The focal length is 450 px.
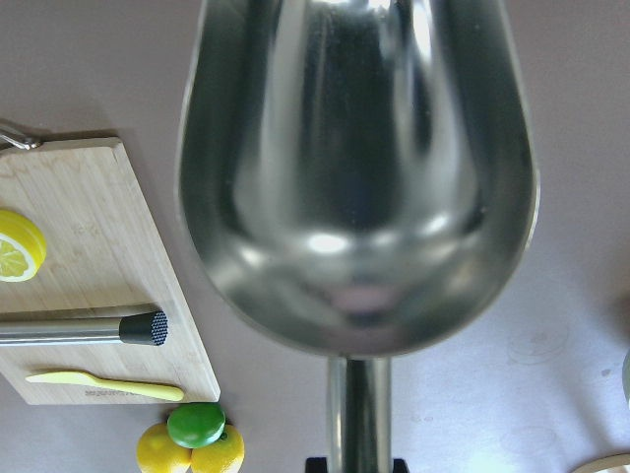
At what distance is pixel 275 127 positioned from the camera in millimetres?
160

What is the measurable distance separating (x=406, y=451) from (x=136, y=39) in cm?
57.5

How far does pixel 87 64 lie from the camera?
30.8 cm

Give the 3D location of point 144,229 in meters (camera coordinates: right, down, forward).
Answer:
(-0.140, -0.005, 0.372)

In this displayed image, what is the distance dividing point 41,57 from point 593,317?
0.512 metres

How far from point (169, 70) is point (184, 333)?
0.841 ft

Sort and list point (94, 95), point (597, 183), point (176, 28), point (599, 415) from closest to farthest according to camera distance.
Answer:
point (176, 28), point (94, 95), point (597, 183), point (599, 415)

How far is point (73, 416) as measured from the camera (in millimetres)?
590

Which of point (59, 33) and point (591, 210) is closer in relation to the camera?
point (59, 33)

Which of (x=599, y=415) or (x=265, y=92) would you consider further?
(x=599, y=415)

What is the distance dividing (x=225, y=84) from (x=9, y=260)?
0.307 metres

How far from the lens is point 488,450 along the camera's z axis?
0.601 meters

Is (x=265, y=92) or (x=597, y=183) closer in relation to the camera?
(x=265, y=92)

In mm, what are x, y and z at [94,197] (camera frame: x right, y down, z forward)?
(-173, -29, 355)

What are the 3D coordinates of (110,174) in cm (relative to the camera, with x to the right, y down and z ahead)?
(-15.4, -4.5, 34.1)

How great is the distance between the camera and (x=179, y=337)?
0.456 meters

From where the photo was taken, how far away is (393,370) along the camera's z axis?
1.646ft

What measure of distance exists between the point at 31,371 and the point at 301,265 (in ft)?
1.601

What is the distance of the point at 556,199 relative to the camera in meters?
0.358

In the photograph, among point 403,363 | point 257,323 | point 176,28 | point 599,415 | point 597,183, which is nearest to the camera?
point 257,323

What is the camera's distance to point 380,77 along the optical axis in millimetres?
161

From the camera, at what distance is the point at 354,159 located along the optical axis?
0.157 metres

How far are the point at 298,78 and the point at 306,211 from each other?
0.155 feet
